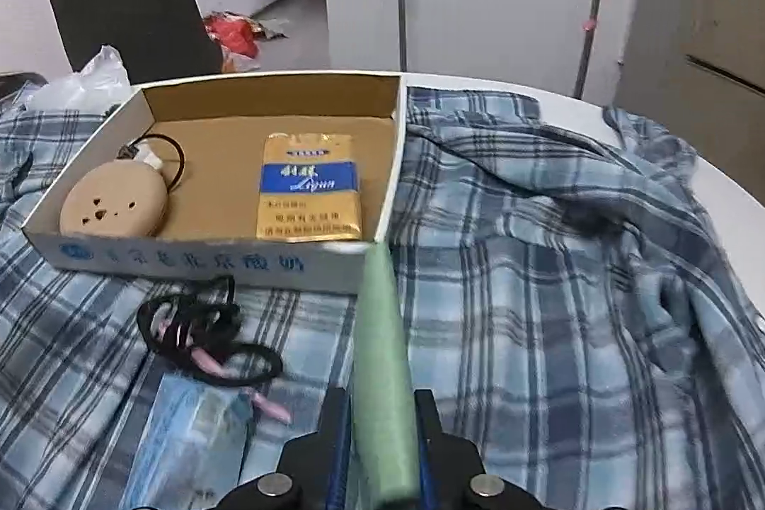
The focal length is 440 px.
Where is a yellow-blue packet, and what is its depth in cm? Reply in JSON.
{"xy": [311, 193], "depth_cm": 22.4}
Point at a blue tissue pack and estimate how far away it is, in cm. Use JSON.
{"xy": [191, 440], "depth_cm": 15.0}
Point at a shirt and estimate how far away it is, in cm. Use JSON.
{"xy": [587, 327], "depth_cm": 20.3}
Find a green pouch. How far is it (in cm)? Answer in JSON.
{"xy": [386, 377], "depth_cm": 11.6}
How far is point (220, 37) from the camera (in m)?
1.972
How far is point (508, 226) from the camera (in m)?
0.241
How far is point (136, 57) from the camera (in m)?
0.865
